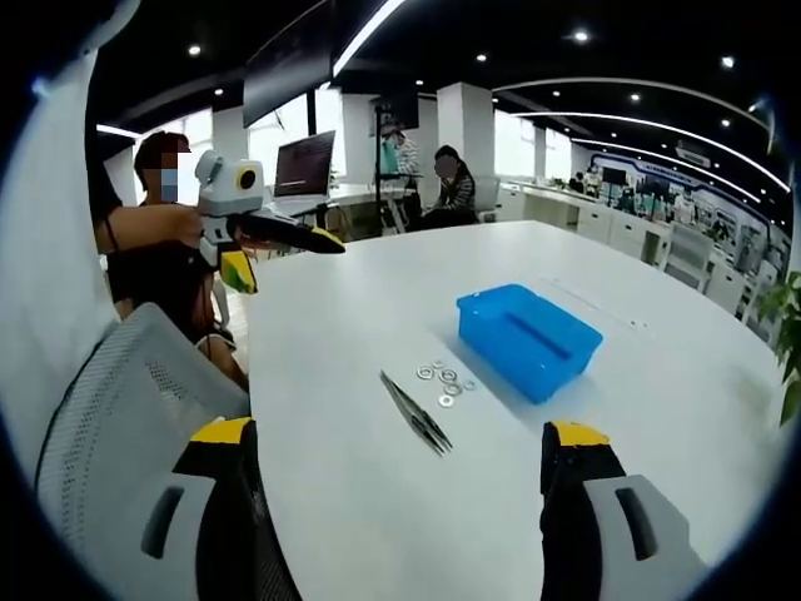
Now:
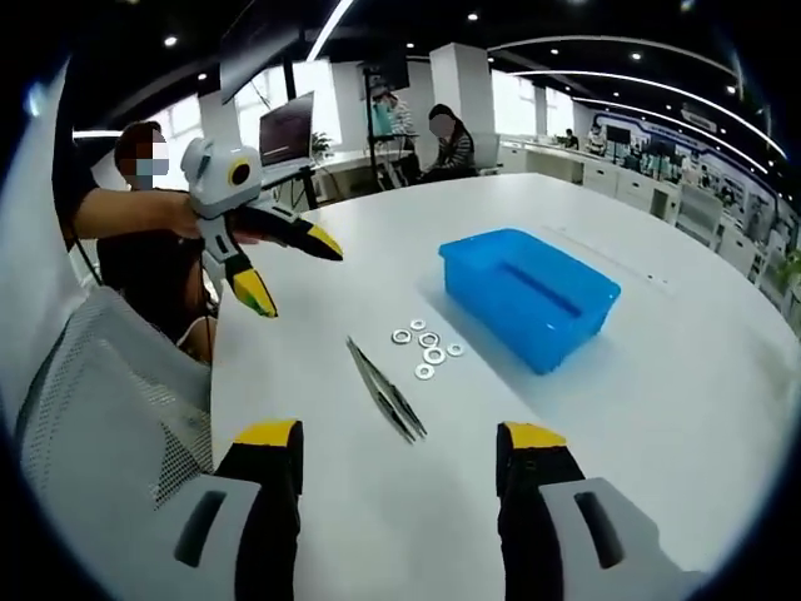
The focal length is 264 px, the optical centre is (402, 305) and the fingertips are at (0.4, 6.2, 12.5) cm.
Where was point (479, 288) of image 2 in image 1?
[488, 335]
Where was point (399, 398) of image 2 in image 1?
[428, 421]
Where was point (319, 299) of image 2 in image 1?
[348, 337]
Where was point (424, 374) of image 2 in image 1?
[446, 403]
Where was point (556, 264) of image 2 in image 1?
[551, 317]
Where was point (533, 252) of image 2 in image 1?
[533, 305]
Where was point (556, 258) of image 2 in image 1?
[551, 311]
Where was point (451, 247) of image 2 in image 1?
[465, 300]
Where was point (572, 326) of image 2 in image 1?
[562, 366]
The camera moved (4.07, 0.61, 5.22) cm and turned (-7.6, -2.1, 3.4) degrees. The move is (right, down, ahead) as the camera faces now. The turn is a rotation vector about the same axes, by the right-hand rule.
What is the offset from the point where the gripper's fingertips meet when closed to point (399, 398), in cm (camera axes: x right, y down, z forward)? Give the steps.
Same point in image 1: (428, 421)
Lens distortion: small
Corrected for the turn = (428, 421) rotated by (7.6, 2.1, -3.4) degrees = (442, 380)
Disparity in x = 442 - 399 = 43 px
Pixels from centre = 442 - 402 = 40 px
Depth = (focal length * move right - pixels from centre * move ahead) / disparity = (264 * 4.07 - 40 * 5.22) / 43 = (1074.48 - 208.8) / 43 = 865.68 / 43 = 20.1 cm
Right of the camera: about -0.2 cm
Down from the camera: about 7.4 cm
From the fingertips = (right, down, depth) - fingertips = (-0.2, 7.4, 20.1) - (0.4, 6.2, 12.5) = (-0.6, 1.2, 7.6) cm
Is that point where the fingertips would close? no
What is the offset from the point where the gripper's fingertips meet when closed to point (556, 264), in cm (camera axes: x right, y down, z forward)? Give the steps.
Same point in image 1: (551, 317)
Lens distortion: too large to triangulate
Depth: about 26.1 cm
Right of the camera: about 17.5 cm
Down from the camera: about -4.6 cm
From the fingertips = (right, down, depth) - fingertips = (17.5, -4.6, 26.1) - (0.4, 6.2, 12.5) = (17.1, -10.8, 13.6) cm
Is that point where the fingertips would close? no
